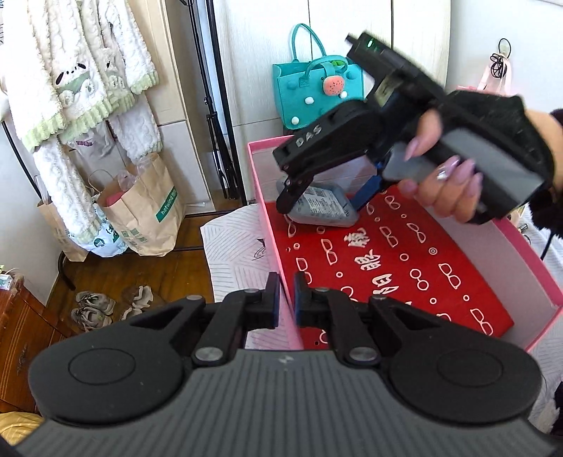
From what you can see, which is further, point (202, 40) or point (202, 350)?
point (202, 40)

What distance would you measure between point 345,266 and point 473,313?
134 millimetres

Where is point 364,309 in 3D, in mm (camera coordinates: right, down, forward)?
(30, 34, 92)

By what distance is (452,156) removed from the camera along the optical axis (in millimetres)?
140

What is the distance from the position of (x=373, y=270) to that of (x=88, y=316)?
118.5 centimetres

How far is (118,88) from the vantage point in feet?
2.141

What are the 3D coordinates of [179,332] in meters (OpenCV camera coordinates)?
(-0.031, 0.034, 0.069)

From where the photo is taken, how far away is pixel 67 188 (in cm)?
54.3

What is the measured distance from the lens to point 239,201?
1291 mm

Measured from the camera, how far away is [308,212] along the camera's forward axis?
25.5 centimetres

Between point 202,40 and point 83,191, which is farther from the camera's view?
point 202,40

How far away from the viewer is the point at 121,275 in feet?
3.549

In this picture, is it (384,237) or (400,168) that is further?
(384,237)

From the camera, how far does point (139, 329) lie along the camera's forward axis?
64 mm

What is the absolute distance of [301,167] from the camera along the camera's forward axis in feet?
0.602

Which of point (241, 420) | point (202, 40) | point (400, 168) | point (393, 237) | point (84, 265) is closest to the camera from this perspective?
point (241, 420)

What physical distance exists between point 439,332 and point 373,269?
0.564 ft

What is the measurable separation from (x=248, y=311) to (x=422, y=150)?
0.456 feet

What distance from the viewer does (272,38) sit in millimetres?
777

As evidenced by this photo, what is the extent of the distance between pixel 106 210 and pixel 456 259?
1.002 m

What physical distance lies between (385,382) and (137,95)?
1.090 m

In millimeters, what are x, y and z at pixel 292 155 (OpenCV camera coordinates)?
(6, -44, 174)

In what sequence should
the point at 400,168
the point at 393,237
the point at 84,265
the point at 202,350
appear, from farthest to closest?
the point at 84,265
the point at 393,237
the point at 400,168
the point at 202,350
